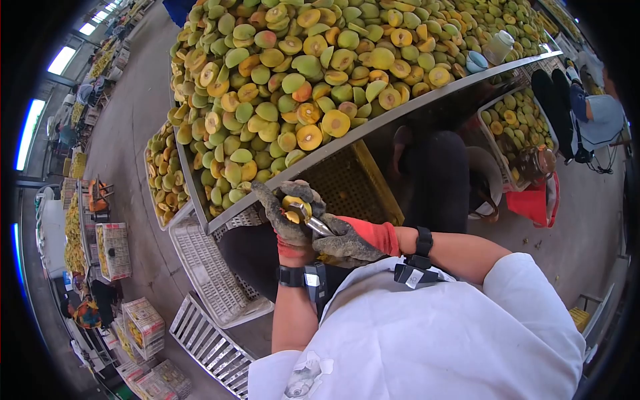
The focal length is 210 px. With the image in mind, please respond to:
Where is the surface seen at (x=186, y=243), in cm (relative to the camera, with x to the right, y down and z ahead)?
(-65.2, 16.4, 78.0)

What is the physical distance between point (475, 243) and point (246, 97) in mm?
581

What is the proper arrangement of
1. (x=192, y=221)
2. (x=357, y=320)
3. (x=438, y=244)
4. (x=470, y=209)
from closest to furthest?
1. (x=357, y=320)
2. (x=438, y=244)
3. (x=470, y=209)
4. (x=192, y=221)

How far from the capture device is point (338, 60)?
1.277 ft

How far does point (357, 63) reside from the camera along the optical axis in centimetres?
43.7

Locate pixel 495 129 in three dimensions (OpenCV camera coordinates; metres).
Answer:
(0.638, -0.299, 0.537)

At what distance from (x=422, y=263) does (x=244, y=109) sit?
0.51m

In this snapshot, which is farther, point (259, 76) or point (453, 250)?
point (259, 76)

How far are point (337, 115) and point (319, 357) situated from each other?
0.45 meters

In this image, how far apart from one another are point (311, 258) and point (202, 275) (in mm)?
697

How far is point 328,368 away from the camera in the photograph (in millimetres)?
186

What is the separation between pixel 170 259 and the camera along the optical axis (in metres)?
1.08

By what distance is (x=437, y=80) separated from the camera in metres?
0.40

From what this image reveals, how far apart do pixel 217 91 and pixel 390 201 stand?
1.930 ft

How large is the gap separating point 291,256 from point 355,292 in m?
0.13

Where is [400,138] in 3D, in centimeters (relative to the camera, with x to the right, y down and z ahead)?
(32.9, -31.3, 84.1)

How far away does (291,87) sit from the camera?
410mm

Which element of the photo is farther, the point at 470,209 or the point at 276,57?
the point at 470,209

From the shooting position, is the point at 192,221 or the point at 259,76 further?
the point at 192,221

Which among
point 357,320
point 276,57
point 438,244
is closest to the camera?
point 357,320

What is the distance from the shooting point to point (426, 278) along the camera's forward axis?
0.930 feet

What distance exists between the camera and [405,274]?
0.929 ft

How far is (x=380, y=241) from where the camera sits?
0.994ft
